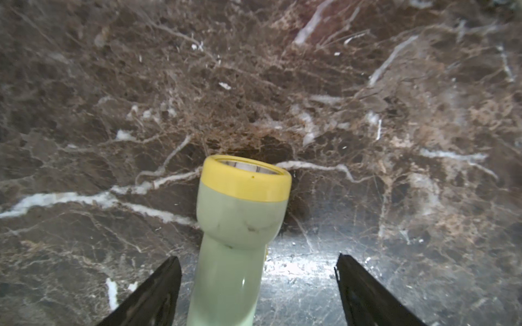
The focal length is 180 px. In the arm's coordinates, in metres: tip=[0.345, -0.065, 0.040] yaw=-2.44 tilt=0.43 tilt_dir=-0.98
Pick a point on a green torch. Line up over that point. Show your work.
Green torch: at (237, 226)
Spot straight below the gripper: (258, 266)
Offset right in the picture ~ -0.009 m
Offset up in the picture ~ 0.026 m
Picture right, in the arm's axes = (cos(yaw), sin(yaw)) = (cos(-2.44), sin(-2.44)) = (-0.764, -0.645)
Picture up, in the arm's axes = (-sin(yaw), cos(yaw)) = (0.645, -0.764)
Move = offset right * picture right + offset up * picture up = -0.009 * (-0.764, -0.645) + 0.026 * (0.645, -0.764) = (0.024, -0.014) m
Target = tip + move = (0.345, -0.065) + (0.024, -0.014) = (0.369, -0.079) m
Distance to move = sqrt(0.024**2 + (-0.014)**2) = 0.028 m
Already lined up (within 0.02 m)? 0.028 >= 0.02, so no
